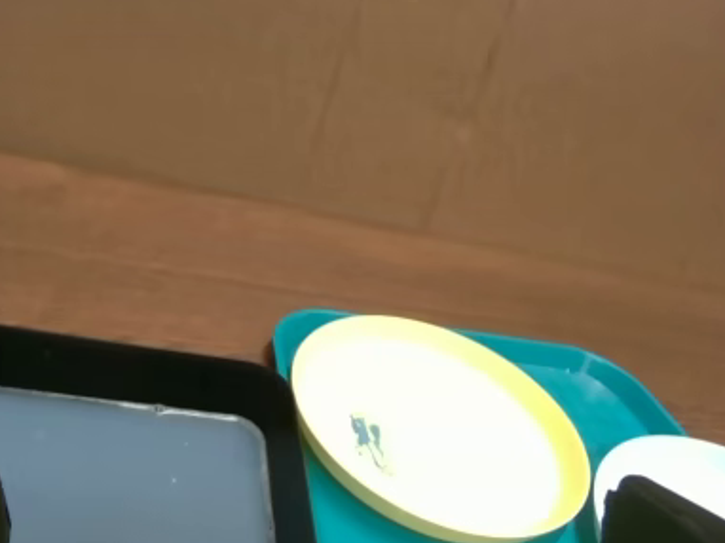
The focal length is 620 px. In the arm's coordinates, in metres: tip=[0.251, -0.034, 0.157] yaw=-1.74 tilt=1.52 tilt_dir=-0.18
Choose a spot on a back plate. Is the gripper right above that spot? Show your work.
Back plate: pixel (437, 428)
Spot straight below the gripper: below the image
Offset right in the image ≈ 0.132 m
Offset up in the image ≈ 0.226 m
Image right, in the arm's axes = (cos(yaw), sin(yaw)) = (cos(-1.74), sin(-1.74)) = (-0.168, -0.986)
Image up, in the arm's axes = (-sin(yaw), cos(yaw)) = (0.986, -0.168)
Move = offset right * image right + offset up * image up = 0.132 * (-0.168, -0.986) + 0.226 * (0.986, -0.168) = (0.201, -0.168) m
Goal = tip + move = (0.251, -0.034) + (0.201, -0.168) = (0.452, -0.202) m
Distance to move = sqrt(0.201^2 + (-0.168)^2) = 0.262 m
Lined up (within 0.02 m)? 0.262 >= 0.02, so no
